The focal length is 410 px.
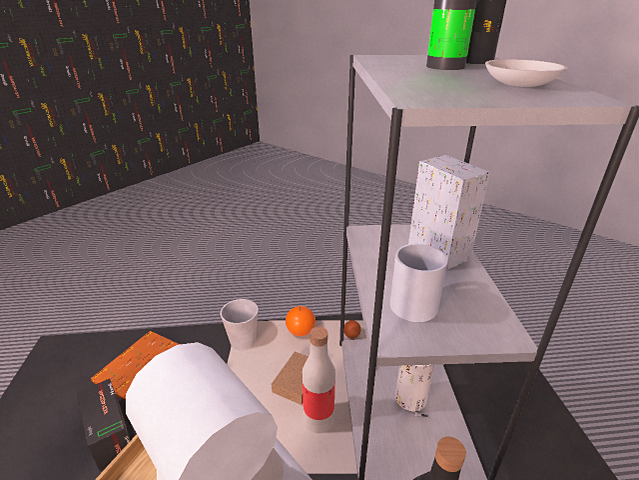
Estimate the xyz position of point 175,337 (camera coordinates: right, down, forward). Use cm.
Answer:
(-35.2, 23.7, 100.7)

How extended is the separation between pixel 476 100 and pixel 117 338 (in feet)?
3.15

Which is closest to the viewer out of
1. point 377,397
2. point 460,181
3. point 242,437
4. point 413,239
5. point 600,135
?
point 242,437

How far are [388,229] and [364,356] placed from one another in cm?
58.2

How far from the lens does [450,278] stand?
2.195ft

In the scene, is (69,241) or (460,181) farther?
(69,241)

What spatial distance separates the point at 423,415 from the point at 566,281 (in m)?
0.45

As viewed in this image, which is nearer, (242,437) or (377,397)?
(242,437)

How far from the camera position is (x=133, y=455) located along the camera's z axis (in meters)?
0.74

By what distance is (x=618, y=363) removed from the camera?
1.72m

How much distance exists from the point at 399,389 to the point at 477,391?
195mm

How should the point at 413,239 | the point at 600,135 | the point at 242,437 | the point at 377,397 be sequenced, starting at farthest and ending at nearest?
the point at 600,135, the point at 377,397, the point at 413,239, the point at 242,437

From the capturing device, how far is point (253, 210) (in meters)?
2.89

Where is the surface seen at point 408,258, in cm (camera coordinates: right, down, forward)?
(13.1, 2.7, 60.4)

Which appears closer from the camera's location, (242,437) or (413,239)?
(242,437)

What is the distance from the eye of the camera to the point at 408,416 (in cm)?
80.4

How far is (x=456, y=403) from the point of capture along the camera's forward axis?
2.720ft

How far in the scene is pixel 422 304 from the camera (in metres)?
0.56

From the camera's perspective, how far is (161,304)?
2.03 m

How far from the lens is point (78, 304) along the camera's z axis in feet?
6.66

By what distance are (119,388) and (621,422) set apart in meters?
1.66

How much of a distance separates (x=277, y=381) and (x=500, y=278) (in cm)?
172.5

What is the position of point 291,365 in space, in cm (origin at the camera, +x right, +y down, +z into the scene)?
(-6.2, 27.2, 89.6)
